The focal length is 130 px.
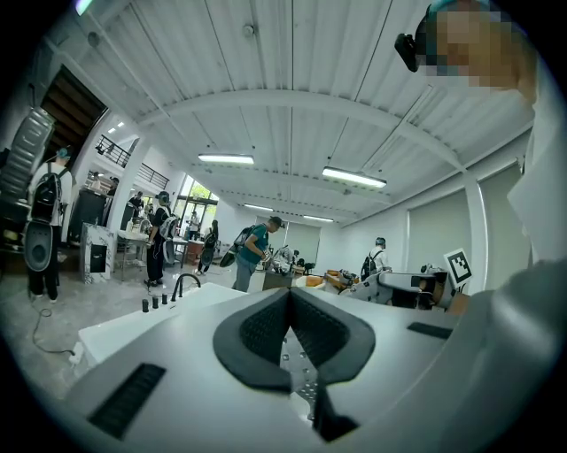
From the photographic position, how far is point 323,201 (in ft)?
14.295

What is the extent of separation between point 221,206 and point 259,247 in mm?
3957

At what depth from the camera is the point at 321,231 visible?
17.677 ft

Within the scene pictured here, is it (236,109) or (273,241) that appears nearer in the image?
(236,109)

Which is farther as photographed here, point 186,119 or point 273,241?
point 273,241

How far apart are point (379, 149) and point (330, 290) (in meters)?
4.379

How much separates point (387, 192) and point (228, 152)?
3.891 metres

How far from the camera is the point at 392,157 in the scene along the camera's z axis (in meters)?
1.802

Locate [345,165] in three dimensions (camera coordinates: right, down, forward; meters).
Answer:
(1.191, -1.116, 2.375)

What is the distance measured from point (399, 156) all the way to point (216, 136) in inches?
128.09

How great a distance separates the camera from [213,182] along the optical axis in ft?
13.634

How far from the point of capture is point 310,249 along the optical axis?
5195 millimetres

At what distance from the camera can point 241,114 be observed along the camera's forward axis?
63.07 inches

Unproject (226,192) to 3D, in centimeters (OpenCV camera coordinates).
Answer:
(-215.2, -111.8, 462.8)

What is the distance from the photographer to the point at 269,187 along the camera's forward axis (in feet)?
13.093

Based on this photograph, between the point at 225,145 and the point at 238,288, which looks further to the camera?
the point at 225,145

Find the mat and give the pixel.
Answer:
[303, 376]

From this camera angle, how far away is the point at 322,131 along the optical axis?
172.7 cm
